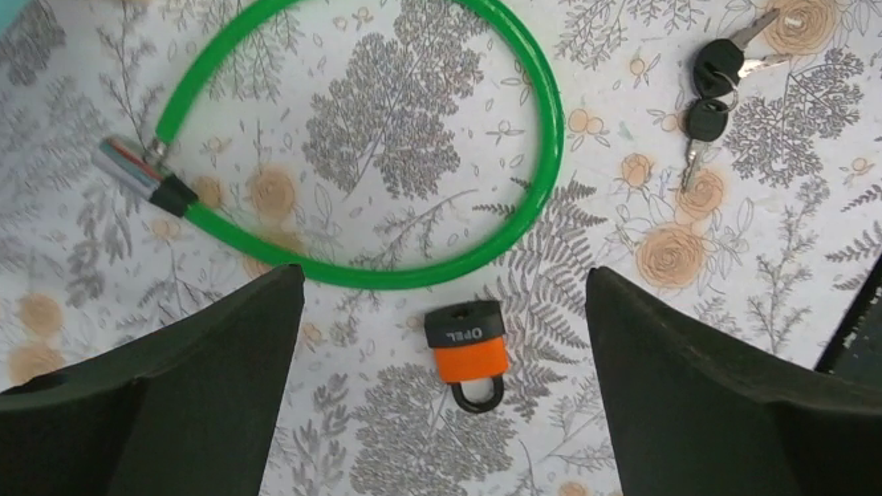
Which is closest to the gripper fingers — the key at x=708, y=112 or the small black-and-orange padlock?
small black-and-orange padlock
